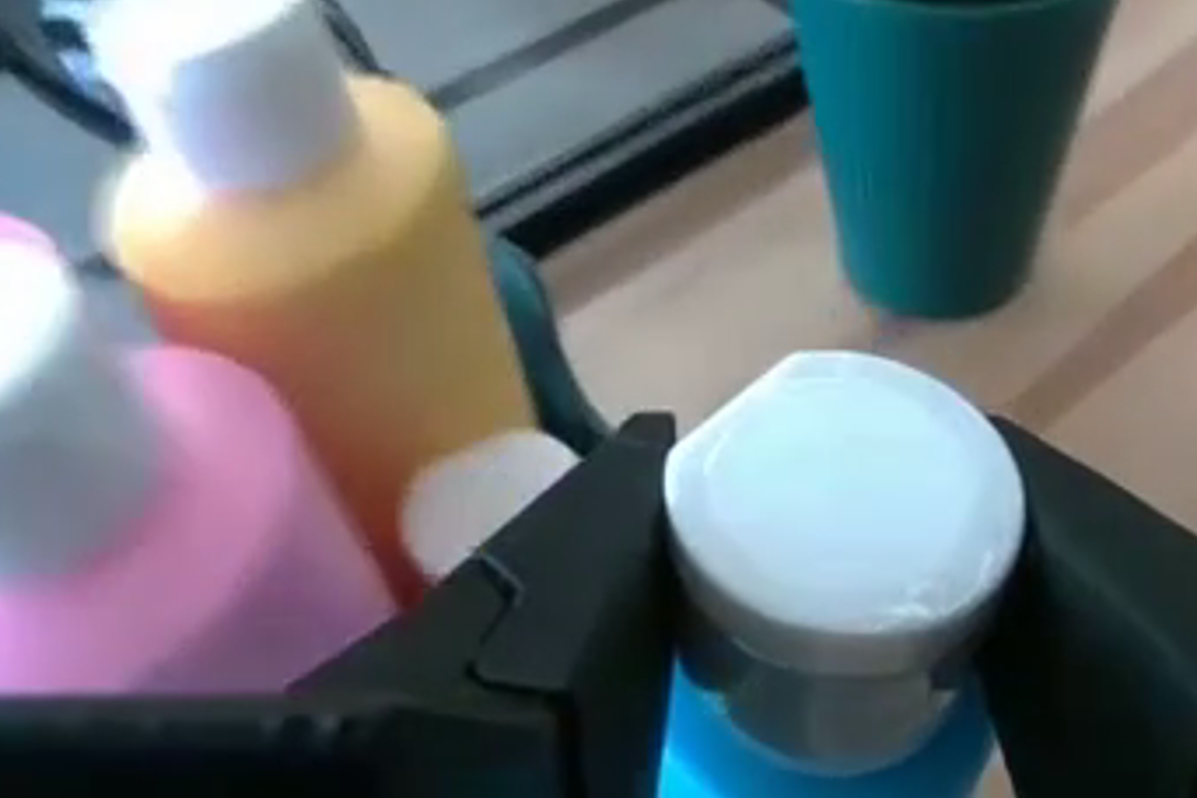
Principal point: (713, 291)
Provide the 3D position vector of the teal cup in the camera's frame, axes x forward, y left, z up, in cm. (23.5, -5.0, 5.0)
